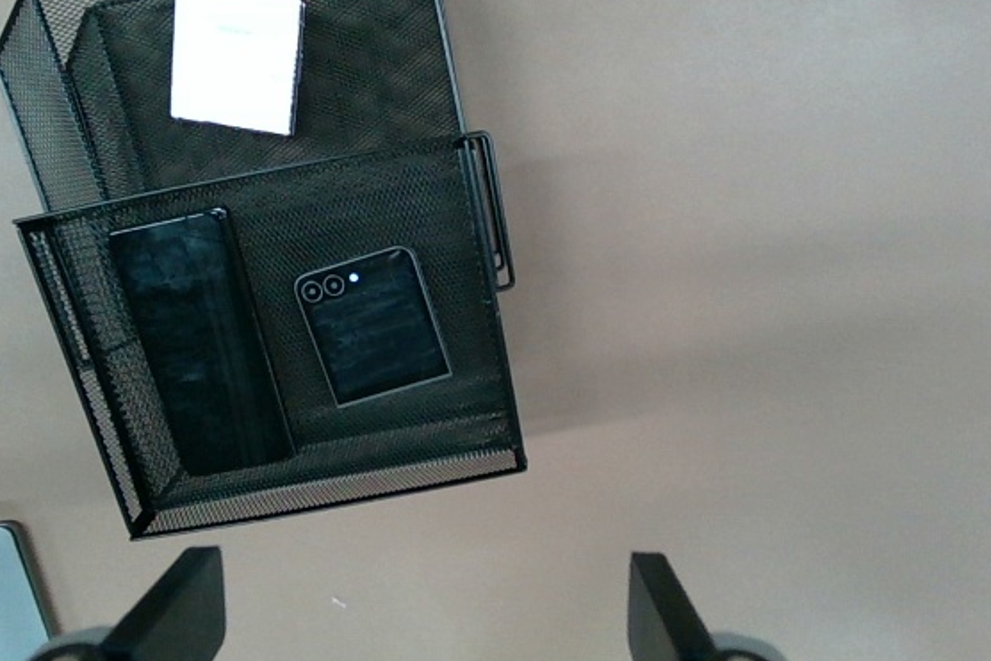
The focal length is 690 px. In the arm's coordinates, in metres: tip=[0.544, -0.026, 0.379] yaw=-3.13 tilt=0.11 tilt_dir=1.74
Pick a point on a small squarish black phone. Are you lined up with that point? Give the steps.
Small squarish black phone: at (373, 325)
Going straight down, the gripper lands at: (451, 286)
Gap right in the image: about -0.044 m
Gap up in the image: about 0.002 m
Image right, in the arm's axes = (cos(yaw), sin(yaw)) = (cos(-3.13), sin(-3.13)) = (-1.000, -0.012)
Image up, in the arm's axes = (-sin(yaw), cos(yaw)) = (0.012, -1.000)
Move = gap right * image right + gap up * image up = -0.044 * (-1.000, -0.012) + 0.002 * (0.012, -1.000) = (0.044, -0.001) m
New position = tip + move = (0.544, -0.026) + (0.044, -0.001) = (0.588, -0.027) m
Distance to move = sqrt(0.044^2 + (-0.001)^2) = 0.044 m
Lined up (within 0.02 m)? 0.044 >= 0.02, so no
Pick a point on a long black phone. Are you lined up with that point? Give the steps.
Long black phone: at (196, 342)
Going straight down, the gripper lands at: (451, 286)
Gap right in the image: about -0.147 m
Gap up in the image: about -0.006 m
Image right, in the arm's axes = (cos(yaw), sin(yaw)) = (cos(-3.13), sin(-3.13)) = (-1.000, -0.012)
Image up, in the arm's axes = (-sin(yaw), cos(yaw)) = (0.012, -1.000)
Move = gap right * image right + gap up * image up = -0.147 * (-1.000, -0.012) + (-0.006) * (0.012, -1.000) = (0.147, 0.008) m
New position = tip + move = (0.544, -0.026) + (0.147, 0.008) = (0.691, -0.018) m
Distance to move = sqrt(0.147^2 + 0.008^2) = 0.147 m
Lined up (within 0.02 m)? 0.147 >= 0.02, so no
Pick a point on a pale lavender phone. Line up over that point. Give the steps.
Pale lavender phone: at (236, 50)
Going straight down, the gripper lands at: (451, 286)
Gap right in the image: about -0.126 m
Gap up in the image: about 0.162 m
Image right, in the arm's axes = (cos(yaw), sin(yaw)) = (cos(-3.13), sin(-3.13)) = (-1.000, -0.012)
Image up, in the arm's axes = (-sin(yaw), cos(yaw)) = (0.012, -1.000)
Move = gap right * image right + gap up * image up = -0.126 * (-1.000, -0.012) + 0.162 * (0.012, -1.000) = (0.128, -0.160) m
New position = tip + move = (0.544, -0.026) + (0.128, -0.160) = (0.672, -0.186) m
Distance to move = sqrt(0.128^2 + (-0.160)^2) = 0.205 m
Lined up already (within 0.02 m)? 0.205 >= 0.02, so no
